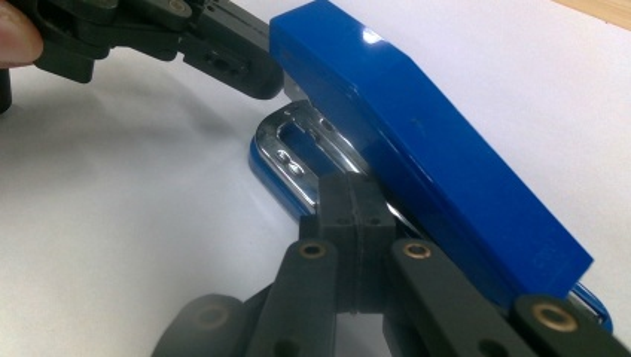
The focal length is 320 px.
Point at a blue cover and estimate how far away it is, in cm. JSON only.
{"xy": [436, 165], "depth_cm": 8.1}
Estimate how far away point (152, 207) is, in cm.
12.8
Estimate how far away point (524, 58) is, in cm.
18.3
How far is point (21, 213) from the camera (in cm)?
12.7
